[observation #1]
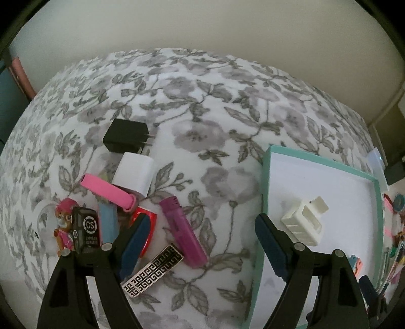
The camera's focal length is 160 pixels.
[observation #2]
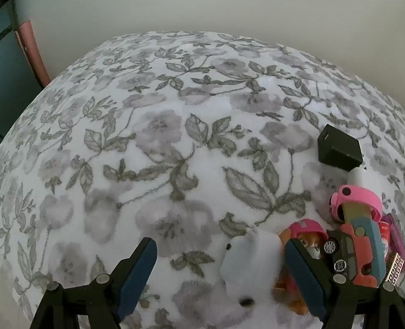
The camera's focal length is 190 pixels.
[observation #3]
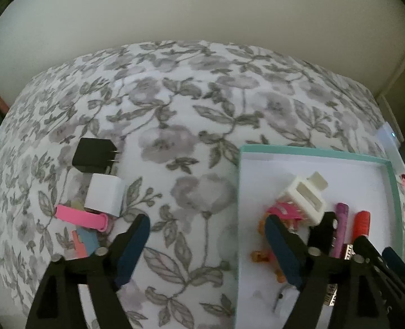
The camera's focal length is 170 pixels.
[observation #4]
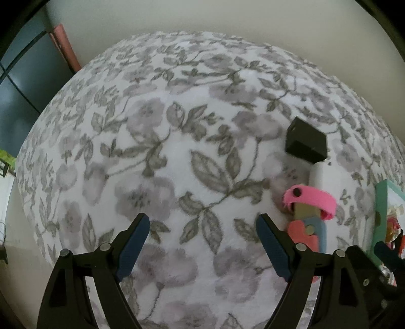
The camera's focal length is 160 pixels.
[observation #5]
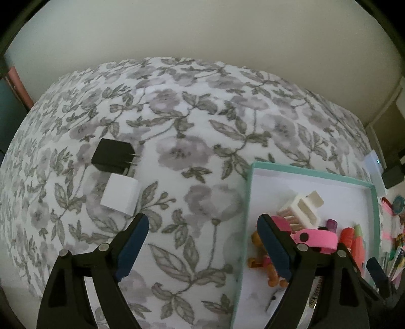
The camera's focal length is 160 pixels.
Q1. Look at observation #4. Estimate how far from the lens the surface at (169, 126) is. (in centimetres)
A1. In camera coordinates, the surface at (169, 126) has a depth of 19.1 cm.

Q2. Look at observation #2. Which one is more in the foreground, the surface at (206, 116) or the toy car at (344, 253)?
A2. Of the surface at (206, 116) and the toy car at (344, 253), the one in front from the camera's view is the toy car at (344, 253).

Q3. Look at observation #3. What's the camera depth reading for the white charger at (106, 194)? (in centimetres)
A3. The white charger at (106, 194) appears at a camera distance of 16.2 cm.

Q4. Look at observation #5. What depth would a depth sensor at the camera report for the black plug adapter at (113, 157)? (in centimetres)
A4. The range from the camera to the black plug adapter at (113, 157) is 17.7 cm.

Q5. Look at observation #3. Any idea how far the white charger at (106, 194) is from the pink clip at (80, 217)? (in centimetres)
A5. The segment joining the white charger at (106, 194) and the pink clip at (80, 217) has a length of 3.8 cm.

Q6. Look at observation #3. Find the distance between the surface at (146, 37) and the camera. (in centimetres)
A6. The photo places the surface at (146, 37) at a depth of 35.0 cm.

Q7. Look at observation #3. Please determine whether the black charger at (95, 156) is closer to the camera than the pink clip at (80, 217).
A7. no

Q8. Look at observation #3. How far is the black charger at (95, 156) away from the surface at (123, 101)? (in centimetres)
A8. The distance separating the black charger at (95, 156) and the surface at (123, 101) is roughly 11.4 cm.

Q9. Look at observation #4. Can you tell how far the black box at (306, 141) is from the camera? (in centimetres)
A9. From the lens, the black box at (306, 141) is about 14.3 cm away.

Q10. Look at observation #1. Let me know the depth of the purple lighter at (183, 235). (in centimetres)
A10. The range from the camera to the purple lighter at (183, 235) is 14.8 cm.

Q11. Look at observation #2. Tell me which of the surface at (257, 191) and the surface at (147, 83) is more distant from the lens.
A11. In terms of distance to the camera, between the surface at (257, 191) and the surface at (147, 83) the larger belongs to the surface at (147, 83).

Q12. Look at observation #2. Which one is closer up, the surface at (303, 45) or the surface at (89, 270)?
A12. Of the surface at (303, 45) and the surface at (89, 270), the shallower in depth is the surface at (89, 270).

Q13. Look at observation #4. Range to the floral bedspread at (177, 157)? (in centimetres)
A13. The floral bedspread at (177, 157) is at a depth of 17.5 cm.

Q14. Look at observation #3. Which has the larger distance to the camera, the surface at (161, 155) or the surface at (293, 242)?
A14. Between the surface at (161, 155) and the surface at (293, 242), the one lying at greater depth is the surface at (161, 155).

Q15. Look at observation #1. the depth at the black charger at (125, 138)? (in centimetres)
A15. Relative to the camera, the black charger at (125, 138) sits at a depth of 17.3 cm.

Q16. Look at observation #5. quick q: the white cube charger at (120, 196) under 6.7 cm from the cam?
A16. no

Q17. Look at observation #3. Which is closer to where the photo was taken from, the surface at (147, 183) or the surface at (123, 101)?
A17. Of the surface at (147, 183) and the surface at (123, 101), the one in front from the camera's view is the surface at (147, 183).

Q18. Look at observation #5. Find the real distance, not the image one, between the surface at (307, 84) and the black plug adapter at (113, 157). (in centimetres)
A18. The surface at (307, 84) and the black plug adapter at (113, 157) are 49.5 cm apart.

